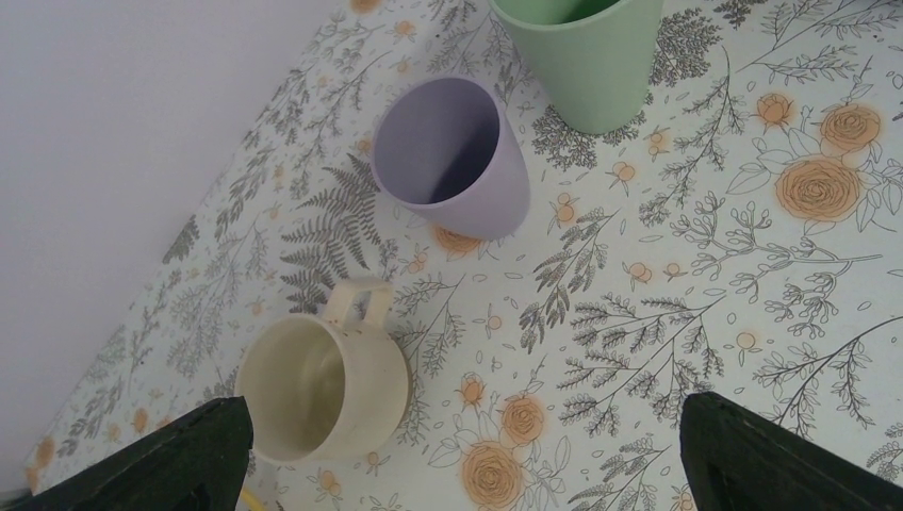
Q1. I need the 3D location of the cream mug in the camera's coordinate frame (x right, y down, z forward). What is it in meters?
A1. (-0.100, 0.095, 0.355)

